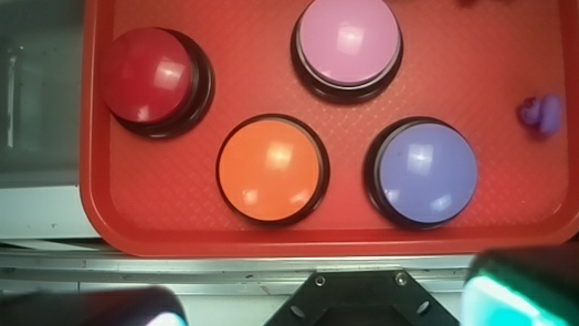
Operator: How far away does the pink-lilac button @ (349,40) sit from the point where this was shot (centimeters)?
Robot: 26.2
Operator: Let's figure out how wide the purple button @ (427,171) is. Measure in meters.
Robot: 0.074
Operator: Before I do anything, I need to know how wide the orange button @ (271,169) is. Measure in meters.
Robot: 0.080
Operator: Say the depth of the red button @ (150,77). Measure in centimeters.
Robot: 26.1
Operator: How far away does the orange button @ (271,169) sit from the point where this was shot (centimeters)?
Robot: 25.8
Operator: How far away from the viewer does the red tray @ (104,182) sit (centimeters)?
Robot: 29.2
